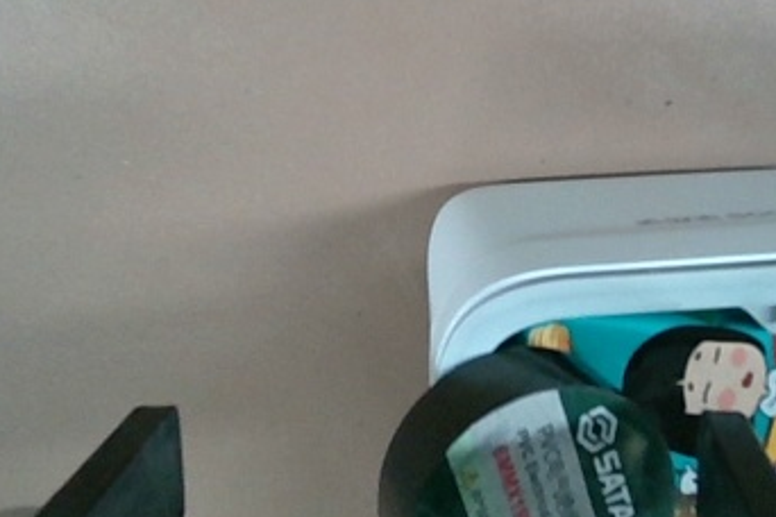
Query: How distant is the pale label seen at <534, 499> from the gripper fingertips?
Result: 2.5 cm
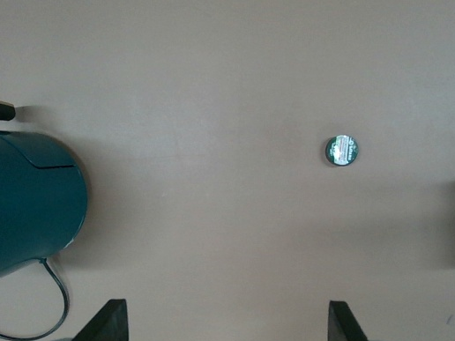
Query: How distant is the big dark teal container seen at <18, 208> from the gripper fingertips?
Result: 40.5 cm
